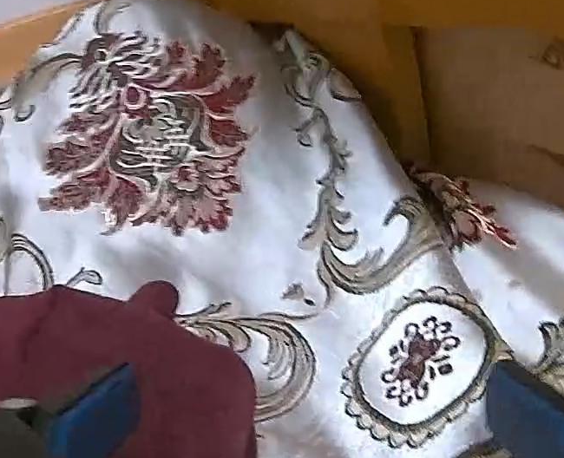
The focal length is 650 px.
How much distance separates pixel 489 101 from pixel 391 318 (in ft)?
0.512

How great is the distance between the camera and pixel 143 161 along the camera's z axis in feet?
1.342

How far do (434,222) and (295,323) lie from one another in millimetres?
84

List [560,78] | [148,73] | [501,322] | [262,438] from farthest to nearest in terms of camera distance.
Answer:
[148,73]
[560,78]
[501,322]
[262,438]

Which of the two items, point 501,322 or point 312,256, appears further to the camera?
point 312,256

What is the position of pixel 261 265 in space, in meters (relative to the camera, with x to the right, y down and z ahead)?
(-0.011, 0.020, 0.352)

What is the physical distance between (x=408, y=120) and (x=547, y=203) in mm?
123

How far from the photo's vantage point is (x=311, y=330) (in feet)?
0.953

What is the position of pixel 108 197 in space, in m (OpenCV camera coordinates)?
(-0.109, -0.019, 0.394)

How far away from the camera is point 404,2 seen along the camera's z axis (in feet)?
1.115

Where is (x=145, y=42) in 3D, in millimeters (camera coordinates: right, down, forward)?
(-103, -139, 461)

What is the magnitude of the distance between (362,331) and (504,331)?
6.0 cm

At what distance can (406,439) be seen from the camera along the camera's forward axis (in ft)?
0.636

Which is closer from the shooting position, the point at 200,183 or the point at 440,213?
the point at 440,213

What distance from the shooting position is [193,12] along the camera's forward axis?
488 millimetres

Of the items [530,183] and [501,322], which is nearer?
[501,322]

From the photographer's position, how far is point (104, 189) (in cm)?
39.7

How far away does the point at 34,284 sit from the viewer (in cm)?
36.3

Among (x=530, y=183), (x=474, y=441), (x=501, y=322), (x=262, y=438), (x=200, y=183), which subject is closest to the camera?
(x=474, y=441)

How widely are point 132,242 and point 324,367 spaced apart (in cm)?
16.4

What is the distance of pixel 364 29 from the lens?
1.261ft

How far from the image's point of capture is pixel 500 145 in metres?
0.348

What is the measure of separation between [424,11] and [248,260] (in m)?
0.168
